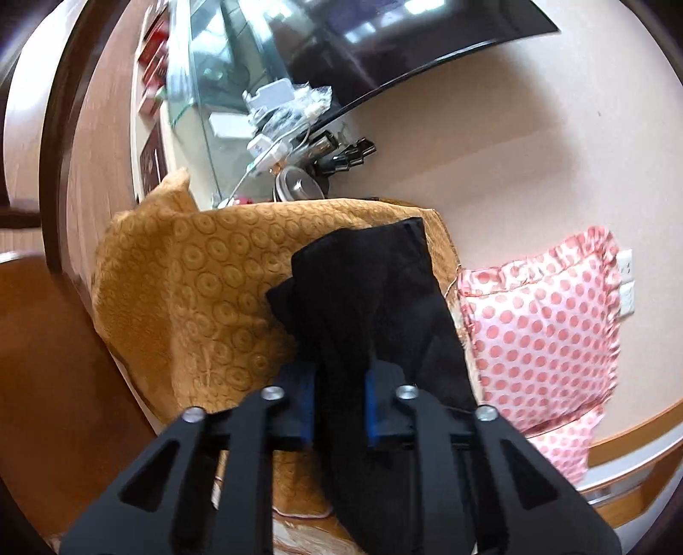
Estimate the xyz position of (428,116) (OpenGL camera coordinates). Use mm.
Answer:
(224, 415, -552)

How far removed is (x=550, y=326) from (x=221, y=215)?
0.62 meters

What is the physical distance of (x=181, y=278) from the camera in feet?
0.30

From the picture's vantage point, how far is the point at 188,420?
61 millimetres

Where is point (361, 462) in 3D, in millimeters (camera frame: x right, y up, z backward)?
(10, -85, -99)

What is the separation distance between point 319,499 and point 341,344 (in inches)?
3.44

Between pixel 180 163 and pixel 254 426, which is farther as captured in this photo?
pixel 180 163

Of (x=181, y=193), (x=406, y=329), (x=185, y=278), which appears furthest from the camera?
(x=406, y=329)

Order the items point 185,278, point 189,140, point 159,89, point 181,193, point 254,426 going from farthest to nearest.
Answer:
point 159,89, point 189,140, point 181,193, point 185,278, point 254,426

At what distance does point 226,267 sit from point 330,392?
0.07m

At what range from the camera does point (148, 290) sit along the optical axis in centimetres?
11.6

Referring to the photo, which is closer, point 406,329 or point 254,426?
point 254,426

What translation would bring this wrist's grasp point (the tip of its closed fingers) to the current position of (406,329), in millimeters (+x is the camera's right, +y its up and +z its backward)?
(46, -1, -47)

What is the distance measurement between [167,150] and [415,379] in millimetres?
660

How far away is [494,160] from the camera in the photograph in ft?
1.67

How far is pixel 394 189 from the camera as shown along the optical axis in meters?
0.66

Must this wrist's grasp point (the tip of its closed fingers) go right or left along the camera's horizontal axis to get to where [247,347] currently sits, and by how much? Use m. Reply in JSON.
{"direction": "left", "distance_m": 0.038}

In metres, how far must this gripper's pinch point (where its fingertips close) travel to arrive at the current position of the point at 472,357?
0.46

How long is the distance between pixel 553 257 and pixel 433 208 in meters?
0.33

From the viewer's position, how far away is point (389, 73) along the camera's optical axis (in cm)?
42.1

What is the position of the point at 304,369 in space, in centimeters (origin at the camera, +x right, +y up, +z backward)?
(-1.4, -3.5, -9.5)

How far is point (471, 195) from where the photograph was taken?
22.12 inches

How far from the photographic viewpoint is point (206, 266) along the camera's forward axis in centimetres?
9.7

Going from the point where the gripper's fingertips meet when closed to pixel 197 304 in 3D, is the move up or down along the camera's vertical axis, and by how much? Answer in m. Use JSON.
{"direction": "up", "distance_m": 0.025}

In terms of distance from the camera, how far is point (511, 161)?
48.6 centimetres

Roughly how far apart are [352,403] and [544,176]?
0.66 m
